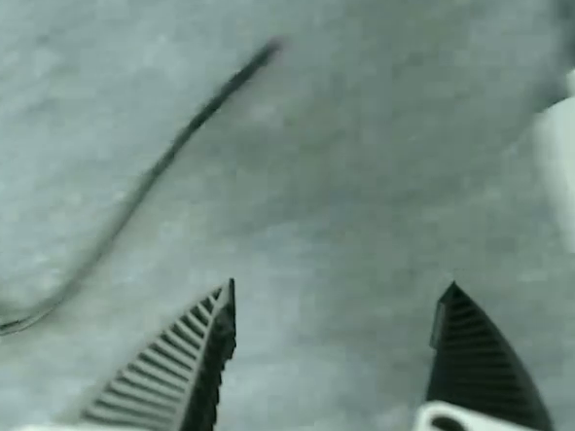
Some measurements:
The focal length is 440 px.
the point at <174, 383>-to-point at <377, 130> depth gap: 5.4 centimetres
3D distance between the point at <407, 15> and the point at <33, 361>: 16.7 centimetres
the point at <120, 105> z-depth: 14.0 centimetres
